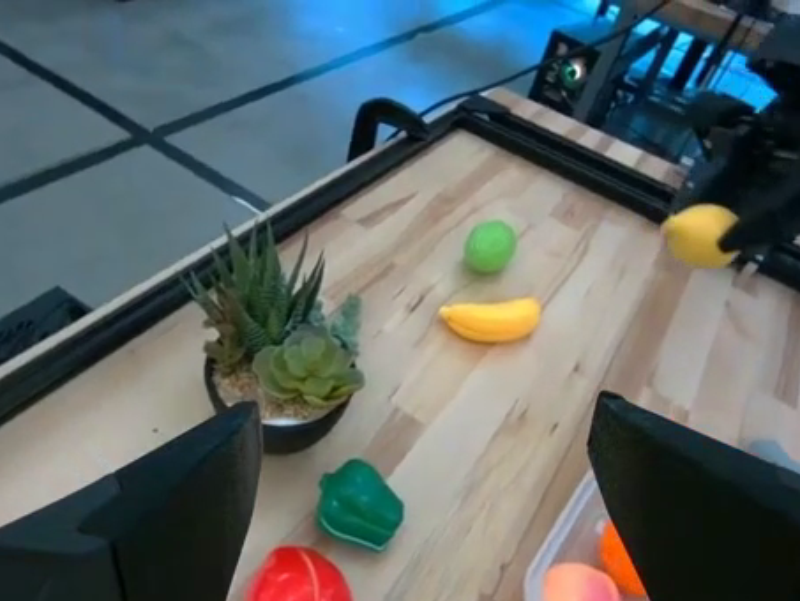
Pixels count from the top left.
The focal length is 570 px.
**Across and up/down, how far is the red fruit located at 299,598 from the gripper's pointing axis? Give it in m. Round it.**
Left: 0.05 meters; down: 0.18 meters

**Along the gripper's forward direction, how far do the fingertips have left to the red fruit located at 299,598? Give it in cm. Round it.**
About 13 centimeters

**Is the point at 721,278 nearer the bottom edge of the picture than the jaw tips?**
No

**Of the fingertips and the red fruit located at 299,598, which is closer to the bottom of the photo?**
The red fruit located at 299,598

